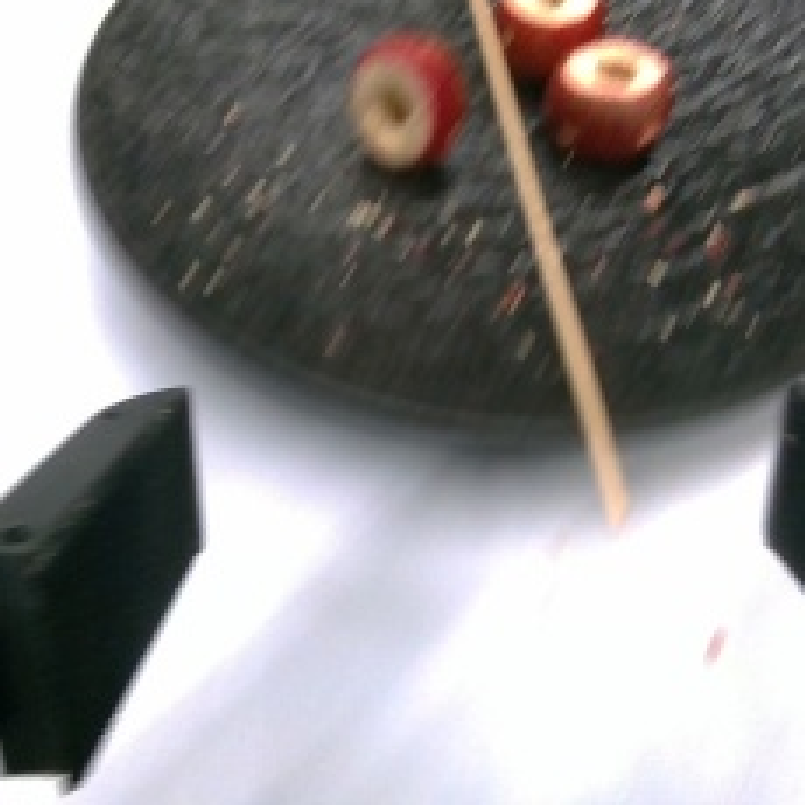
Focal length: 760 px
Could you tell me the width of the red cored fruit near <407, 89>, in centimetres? Roughly 2.8 centimetres.
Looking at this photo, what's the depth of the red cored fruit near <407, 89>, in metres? Roughly 0.177 metres.
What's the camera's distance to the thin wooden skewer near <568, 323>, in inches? Roughly 6.5 inches.
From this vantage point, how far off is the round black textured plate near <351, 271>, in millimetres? Roughly 171 millimetres.
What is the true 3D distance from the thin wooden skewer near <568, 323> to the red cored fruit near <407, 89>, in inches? Roughly 2.6 inches.
